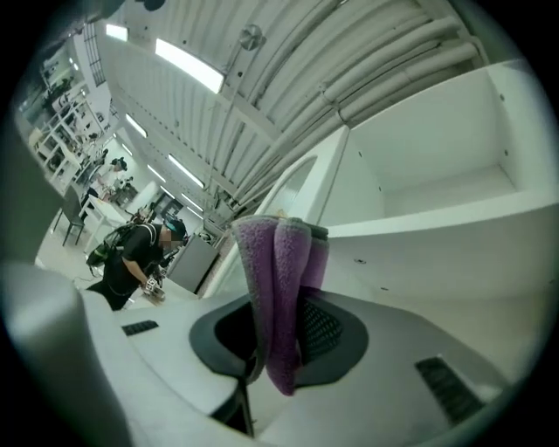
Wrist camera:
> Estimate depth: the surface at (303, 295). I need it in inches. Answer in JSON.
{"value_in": 3.3}
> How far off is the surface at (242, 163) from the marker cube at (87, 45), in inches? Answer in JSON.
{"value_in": null}
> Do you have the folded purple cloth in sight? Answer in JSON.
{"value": true}
